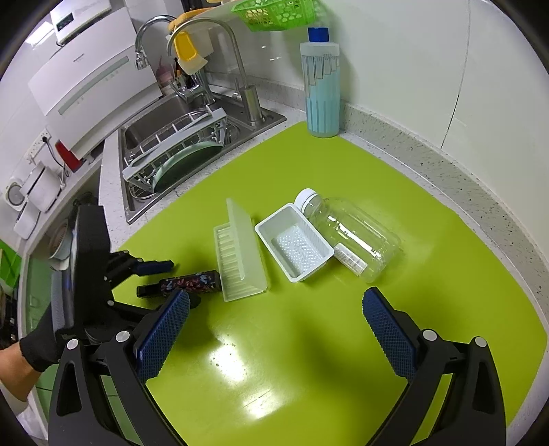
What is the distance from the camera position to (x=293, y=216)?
0.25 m

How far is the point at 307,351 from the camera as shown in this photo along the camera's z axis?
19.4cm

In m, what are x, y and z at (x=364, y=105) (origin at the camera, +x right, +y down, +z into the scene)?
(0.152, -0.223, 0.300)

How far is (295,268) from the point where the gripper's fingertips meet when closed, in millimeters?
115

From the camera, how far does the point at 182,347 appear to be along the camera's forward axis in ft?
0.69

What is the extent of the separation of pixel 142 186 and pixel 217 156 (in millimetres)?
162

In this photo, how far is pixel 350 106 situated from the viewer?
1.036 feet

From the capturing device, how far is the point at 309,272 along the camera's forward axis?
0.20m

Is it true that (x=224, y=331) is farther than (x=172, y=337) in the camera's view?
Yes

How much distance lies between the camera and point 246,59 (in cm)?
44.2

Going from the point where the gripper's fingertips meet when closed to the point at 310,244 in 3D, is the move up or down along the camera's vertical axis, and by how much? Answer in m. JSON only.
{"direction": "up", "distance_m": 0.023}

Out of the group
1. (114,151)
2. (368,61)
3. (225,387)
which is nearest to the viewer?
(225,387)

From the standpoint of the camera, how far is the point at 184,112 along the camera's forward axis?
0.83m

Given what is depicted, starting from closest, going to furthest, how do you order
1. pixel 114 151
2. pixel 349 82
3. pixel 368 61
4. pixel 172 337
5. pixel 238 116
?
pixel 172 337 < pixel 368 61 < pixel 349 82 < pixel 238 116 < pixel 114 151

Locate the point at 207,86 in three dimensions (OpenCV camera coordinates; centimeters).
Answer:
(-21.6, -45.3, 51.4)

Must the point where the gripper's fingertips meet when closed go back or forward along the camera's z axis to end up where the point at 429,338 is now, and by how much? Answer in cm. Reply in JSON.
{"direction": "back", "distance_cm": 6.9}

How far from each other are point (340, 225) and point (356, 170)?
14.5cm

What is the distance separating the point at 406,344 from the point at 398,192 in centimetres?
27.0

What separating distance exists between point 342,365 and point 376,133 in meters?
0.35

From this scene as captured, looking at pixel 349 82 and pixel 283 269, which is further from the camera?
pixel 349 82

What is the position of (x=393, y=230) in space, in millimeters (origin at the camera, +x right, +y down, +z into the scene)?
(151, -3, 246)

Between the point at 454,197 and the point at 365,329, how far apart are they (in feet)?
0.82

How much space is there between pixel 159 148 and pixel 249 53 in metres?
0.39

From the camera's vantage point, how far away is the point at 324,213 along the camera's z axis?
8.84 inches

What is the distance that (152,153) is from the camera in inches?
11.23

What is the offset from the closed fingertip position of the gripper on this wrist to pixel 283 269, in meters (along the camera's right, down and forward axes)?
(0.005, 0.000, 0.079)

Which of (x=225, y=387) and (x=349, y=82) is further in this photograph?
(x=349, y=82)
